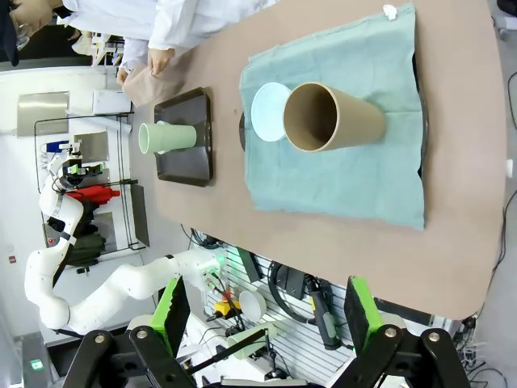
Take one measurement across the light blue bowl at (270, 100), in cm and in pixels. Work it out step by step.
Physical span ≈ 11.4 cm
Opposite edges: (265, 141), (273, 82)
Apparent span = √((273 − 265)² + (141 − 82)²) = 60 px
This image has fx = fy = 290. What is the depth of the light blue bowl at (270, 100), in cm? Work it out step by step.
Distance = focal length × physical span / apparent span = 290 × 11.4 / 60 = 55.1 cm
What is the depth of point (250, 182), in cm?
66.0
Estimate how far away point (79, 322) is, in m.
0.829
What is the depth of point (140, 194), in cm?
399.8
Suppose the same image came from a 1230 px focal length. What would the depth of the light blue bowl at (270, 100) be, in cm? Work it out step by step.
Distance = focal length × physical span / apparent span = 1230 × 11.4 / 60 = 233.7 cm
